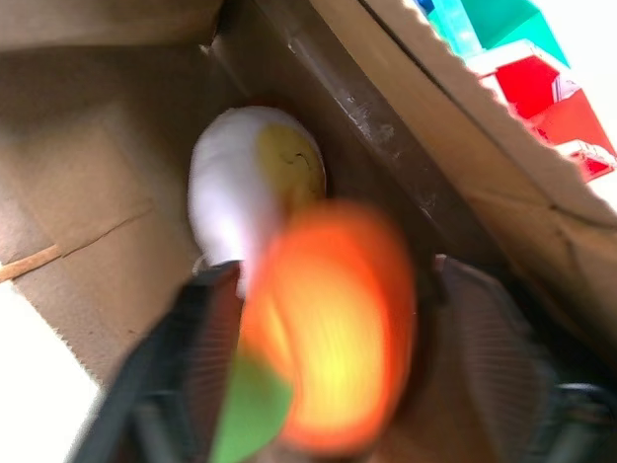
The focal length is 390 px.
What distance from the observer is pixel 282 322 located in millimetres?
103

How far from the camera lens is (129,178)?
0.148 m

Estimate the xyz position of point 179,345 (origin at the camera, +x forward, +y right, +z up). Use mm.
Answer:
(67, -22, -20)

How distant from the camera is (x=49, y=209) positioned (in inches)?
5.09

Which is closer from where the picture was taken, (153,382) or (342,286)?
(153,382)

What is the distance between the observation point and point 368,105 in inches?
6.06

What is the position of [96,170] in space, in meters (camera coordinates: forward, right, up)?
(0.141, -0.078, 0.023)

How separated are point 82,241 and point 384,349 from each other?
0.349 ft

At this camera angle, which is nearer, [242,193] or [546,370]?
[546,370]

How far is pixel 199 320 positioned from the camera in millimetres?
72

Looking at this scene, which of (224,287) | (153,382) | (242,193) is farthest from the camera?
(242,193)

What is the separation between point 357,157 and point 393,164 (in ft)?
0.055

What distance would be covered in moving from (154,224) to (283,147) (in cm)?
5.8

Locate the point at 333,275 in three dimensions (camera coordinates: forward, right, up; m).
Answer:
(0.104, 0.007, -0.012)

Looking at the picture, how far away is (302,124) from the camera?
16.7 cm

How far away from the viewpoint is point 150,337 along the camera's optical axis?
6.9cm

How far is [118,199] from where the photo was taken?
0.470 feet

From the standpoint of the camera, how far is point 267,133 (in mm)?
144

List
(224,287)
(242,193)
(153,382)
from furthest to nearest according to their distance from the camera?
1. (242,193)
2. (224,287)
3. (153,382)

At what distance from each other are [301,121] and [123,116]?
0.073 metres

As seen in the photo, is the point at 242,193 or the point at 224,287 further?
the point at 242,193

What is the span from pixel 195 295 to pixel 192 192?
6.6cm

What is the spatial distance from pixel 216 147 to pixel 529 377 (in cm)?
11.3
